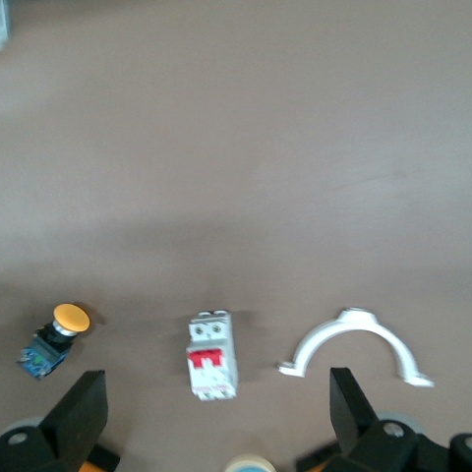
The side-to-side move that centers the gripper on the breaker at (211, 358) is 0.016 metres to the left.
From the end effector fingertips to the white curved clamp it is 0.263 metres.
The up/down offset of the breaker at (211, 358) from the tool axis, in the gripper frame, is 0.073 metres down.
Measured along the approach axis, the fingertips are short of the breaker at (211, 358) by 0.179 metres.
